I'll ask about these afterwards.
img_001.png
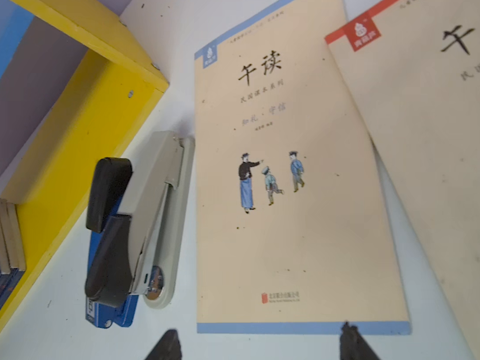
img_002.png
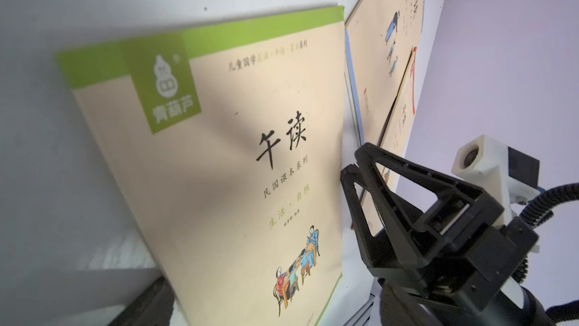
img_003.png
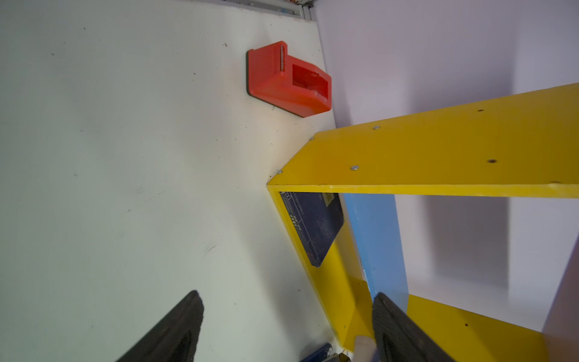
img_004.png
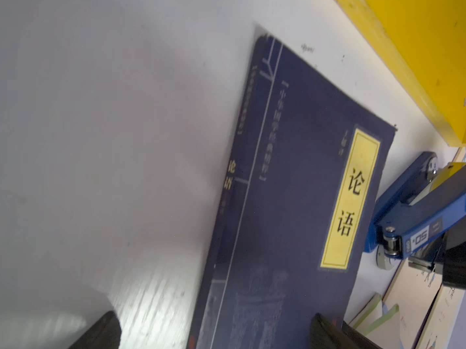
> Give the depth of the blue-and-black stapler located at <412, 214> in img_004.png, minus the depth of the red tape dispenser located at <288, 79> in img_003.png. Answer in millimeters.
-111
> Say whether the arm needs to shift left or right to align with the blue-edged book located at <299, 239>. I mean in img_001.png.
right
